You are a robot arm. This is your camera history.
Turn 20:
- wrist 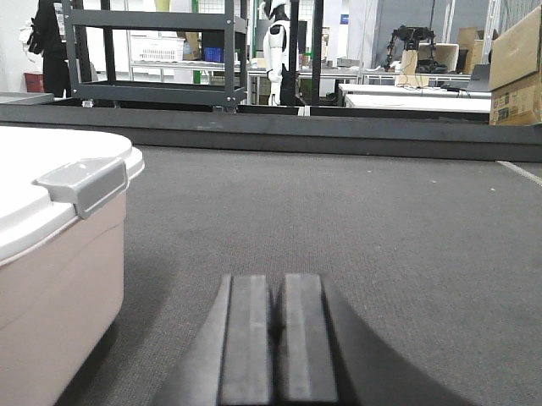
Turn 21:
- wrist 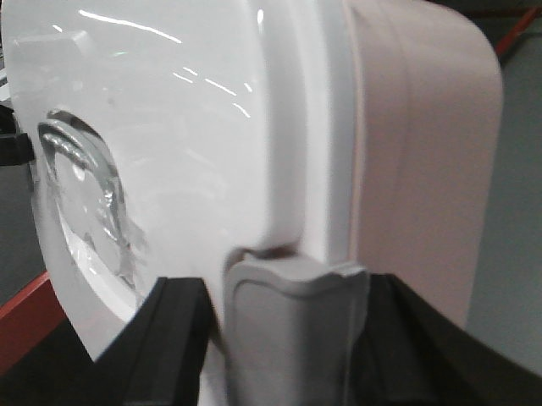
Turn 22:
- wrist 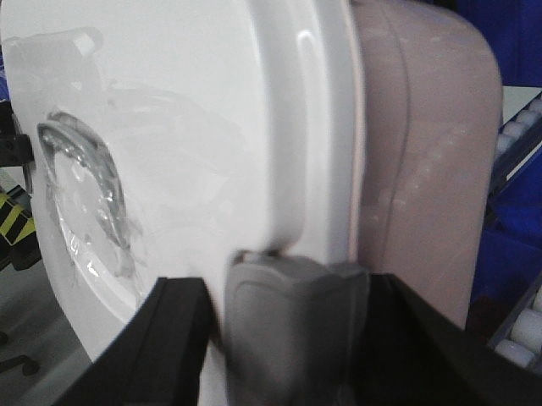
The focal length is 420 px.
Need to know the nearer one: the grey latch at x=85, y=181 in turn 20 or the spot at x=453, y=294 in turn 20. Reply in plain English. Between the grey latch at x=85, y=181 in turn 20 and the spot at x=453, y=294 in turn 20, the one more in the foreground is the grey latch at x=85, y=181 in turn 20.
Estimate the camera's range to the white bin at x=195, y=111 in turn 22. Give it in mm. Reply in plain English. The photo places the white bin at x=195, y=111 in turn 22 at a depth of 110 millimeters.
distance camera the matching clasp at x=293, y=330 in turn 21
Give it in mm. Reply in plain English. The z-distance from the camera to the matching clasp at x=293, y=330 in turn 21 is 90 millimeters.
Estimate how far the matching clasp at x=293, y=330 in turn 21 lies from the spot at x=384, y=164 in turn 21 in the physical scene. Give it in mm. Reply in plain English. The real-world distance between the spot at x=384, y=164 in turn 21 and the matching clasp at x=293, y=330 in turn 21 is approximately 45 millimeters.
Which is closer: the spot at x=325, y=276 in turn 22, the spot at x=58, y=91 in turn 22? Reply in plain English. Between the spot at x=58, y=91 in turn 22 and the spot at x=325, y=276 in turn 22, the nearer to the camera turns out to be the spot at x=325, y=276 in turn 22.
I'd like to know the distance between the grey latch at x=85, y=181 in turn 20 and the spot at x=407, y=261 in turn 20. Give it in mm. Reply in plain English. The estimated distance from the spot at x=407, y=261 in turn 20 to the grey latch at x=85, y=181 in turn 20 is 365 millimeters.
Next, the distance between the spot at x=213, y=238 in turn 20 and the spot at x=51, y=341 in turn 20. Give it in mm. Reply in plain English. Straight-line distance, the spot at x=213, y=238 in turn 20 to the spot at x=51, y=341 in turn 20: 285 millimeters.
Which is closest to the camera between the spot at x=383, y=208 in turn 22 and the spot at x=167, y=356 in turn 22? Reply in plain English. For the spot at x=383, y=208 in turn 22 versus the spot at x=167, y=356 in turn 22, closer to the camera is the spot at x=167, y=356 in turn 22.
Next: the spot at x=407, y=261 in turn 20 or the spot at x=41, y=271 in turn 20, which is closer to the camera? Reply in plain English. Of the two, the spot at x=407, y=261 in turn 20 and the spot at x=41, y=271 in turn 20, the one nearest the camera is the spot at x=41, y=271 in turn 20.
